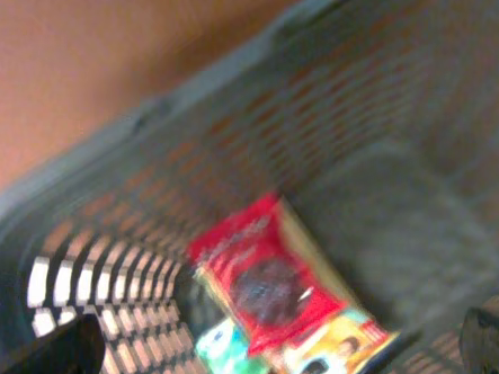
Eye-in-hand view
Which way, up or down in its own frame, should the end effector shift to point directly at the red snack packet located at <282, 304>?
down
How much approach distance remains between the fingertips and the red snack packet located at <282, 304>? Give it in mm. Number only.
222
